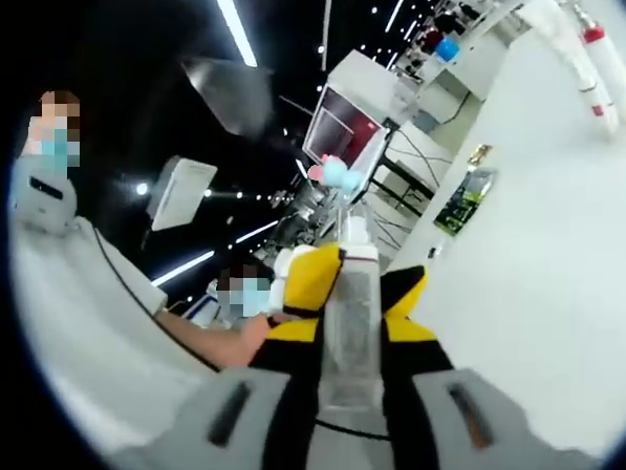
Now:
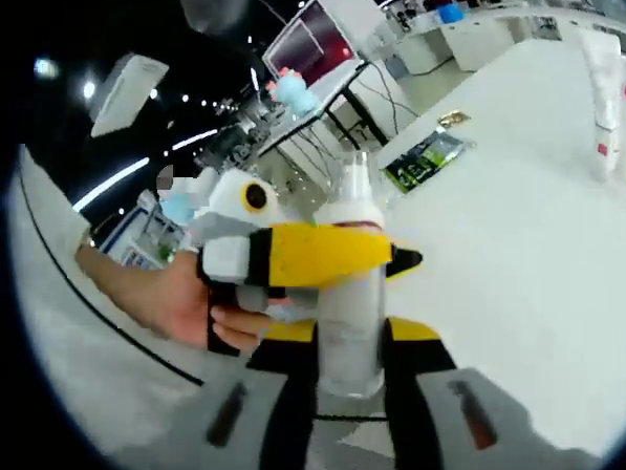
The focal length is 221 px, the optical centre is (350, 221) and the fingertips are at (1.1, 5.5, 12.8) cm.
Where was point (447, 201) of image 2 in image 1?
[489, 231]
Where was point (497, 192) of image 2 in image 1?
[529, 204]
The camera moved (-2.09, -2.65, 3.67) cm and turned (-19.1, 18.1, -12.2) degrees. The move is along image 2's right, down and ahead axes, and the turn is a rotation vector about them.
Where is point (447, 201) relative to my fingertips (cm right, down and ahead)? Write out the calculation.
Match in image 1: (489, 231)
Lens distortion: too large to triangulate
Depth by eye ~ 28.8 cm
Right of the camera ~ 13.6 cm
Down from the camera ~ -2.8 cm
From the fingertips = (right, down, depth) - fingertips = (13.6, -2.8, 28.8) - (1.1, 5.5, 12.8) = (12.5, -8.3, 16.0) cm
Between the fingers? no
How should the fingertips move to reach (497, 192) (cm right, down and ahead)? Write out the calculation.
Match in image 1: (529, 204)
Lens distortion: too large to triangulate
Depth by eye ~ 24.1 cm
Right of the camera ~ 19.3 cm
Down from the camera ~ -3.8 cm
From the fingertips = (right, down, depth) - fingertips = (19.3, -3.8, 24.1) - (1.1, 5.5, 12.8) = (18.2, -9.3, 11.3) cm
Between the fingers? no
